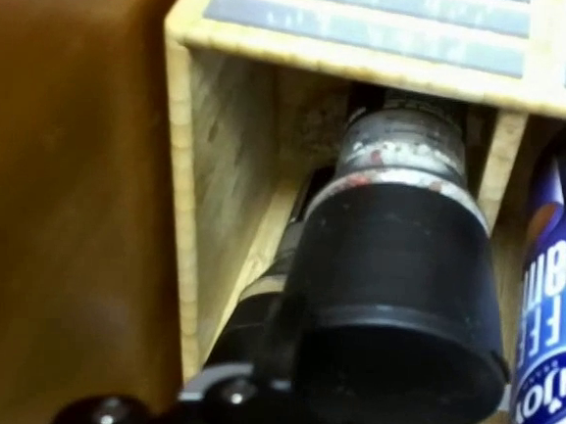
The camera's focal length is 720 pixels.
Q1. Need to know the nearer one: point (172, 239) or point (445, 163).
A1. point (445, 163)

Q2. Point (84, 368) — depth?
A2. 218 millimetres

Q3. How far is point (357, 39) from me, looking through this camera?
A3. 205 millimetres

